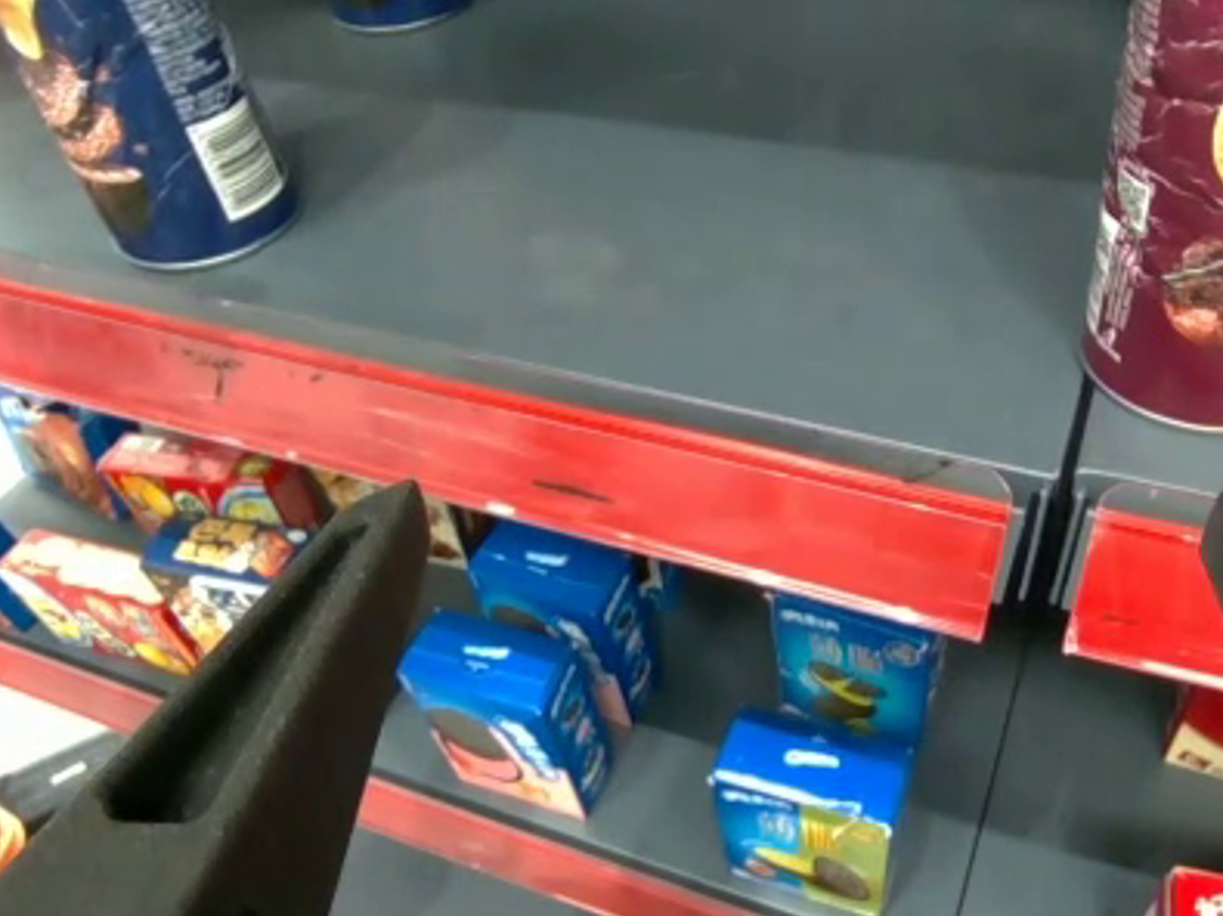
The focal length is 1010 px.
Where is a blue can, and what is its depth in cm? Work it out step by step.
Location: (131, 82)
Edge pixels: (64, 150), (235, 56)
Apparent span = √((235 − 64)² + (150 − 56)²) = 195 px
True span ≈ 6.2 cm
Distance = focal length × true span / apparent span = 1010 × 6.2 / 195 = 32.1 cm
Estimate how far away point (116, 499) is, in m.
0.801
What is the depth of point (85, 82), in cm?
30.5
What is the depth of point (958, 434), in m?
0.271
